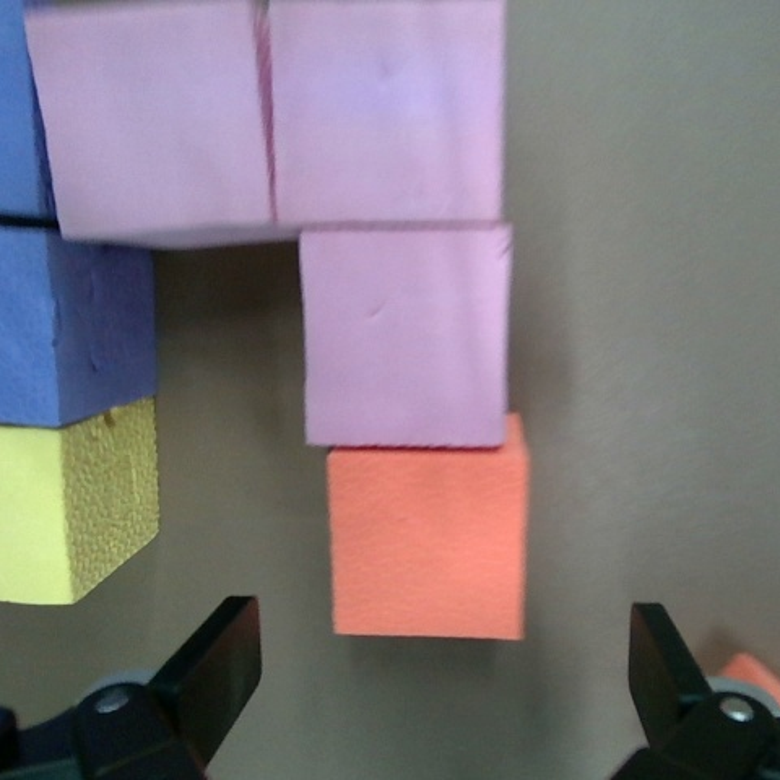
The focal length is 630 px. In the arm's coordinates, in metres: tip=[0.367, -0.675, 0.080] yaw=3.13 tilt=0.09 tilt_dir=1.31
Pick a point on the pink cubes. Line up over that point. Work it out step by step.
Pink cubes: at (402, 325)
Where the gripper would land: (454, 585)
Error right in the image ≈ -0.013 m
Error up in the image ≈ 0.079 m
Image right, in the arm's axes = (cos(yaw), sin(yaw)) = (cos(3.13), sin(3.13)) = (-1.000, 0.012)
Image up, in the arm's axes = (-sin(yaw), cos(yaw)) = (-0.012, -1.000)
Move = error right × image right + error up × image up = -0.013 × (-1.000, 0.012) + 0.079 × (-0.012, -1.000) = (0.012, -0.079) m
Target = tip + move = (0.367, -0.675) + (0.012, -0.079) = (0.379, -0.754) m
Distance to move = √(0.012² + (-0.079)²) = 0.080 m
Lined up before the move (within 0.02 m)? 0.080 ≥ 0.02, so no
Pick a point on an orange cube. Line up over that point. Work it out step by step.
Orange cube: at (429, 524)
Where the gripper would land: (454, 585)
Error right in the image ≈ -0.007 m
Error up in the image ≈ 0.020 m
Image right, in the arm's axes = (cos(yaw), sin(yaw)) = (cos(3.13), sin(3.13)) = (-1.000, 0.012)
Image up, in the arm's axes = (-sin(yaw), cos(yaw)) = (-0.012, -1.000)
Move = error right × image right + error up × image up = -0.007 × (-1.000, 0.012) + 0.020 × (-0.012, -1.000) = (0.007, -0.020) m
Target = tip + move = (0.367, -0.675) + (0.007, -0.020) = (0.374, -0.695) m
Distance to move = √(0.007² + (-0.020)²) = 0.021 m
Lined up before the move (within 0.02 m)? 0.021 ≥ 0.02, so no
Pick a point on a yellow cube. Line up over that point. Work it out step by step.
Yellow cube: at (51, 496)
Where the gripper would land: (454, 585)
Error right in the image ≈ -0.124 m
Error up in the image ≈ 0.029 m
Image right, in the arm's axes = (cos(yaw), sin(yaw)) = (cos(3.13), sin(3.13)) = (-1.000, 0.012)
Image up, in the arm's axes = (-sin(yaw), cos(yaw)) = (-0.012, -1.000)
Move = error right × image right + error up × image up = -0.124 × (-1.000, 0.012) + 0.029 × (-0.012, -1.000) = (0.124, -0.030) m
Target = tip + move = (0.367, -0.675) + (0.124, -0.030) = (0.491, -0.705) m
Distance to move = √(0.124² + (-0.030)²) = 0.128 m
Lined up before the move (within 0.02 m)? 0.128 ≥ 0.02, so no
